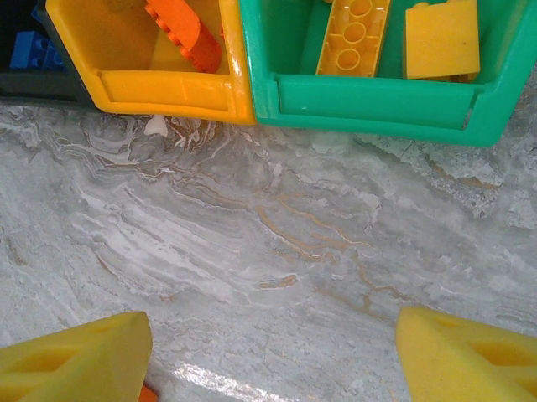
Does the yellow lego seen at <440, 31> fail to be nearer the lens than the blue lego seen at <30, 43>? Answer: No
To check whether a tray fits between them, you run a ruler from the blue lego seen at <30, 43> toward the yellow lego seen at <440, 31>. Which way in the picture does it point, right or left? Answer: Right
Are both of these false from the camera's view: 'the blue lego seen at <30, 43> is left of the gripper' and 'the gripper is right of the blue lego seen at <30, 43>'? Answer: No
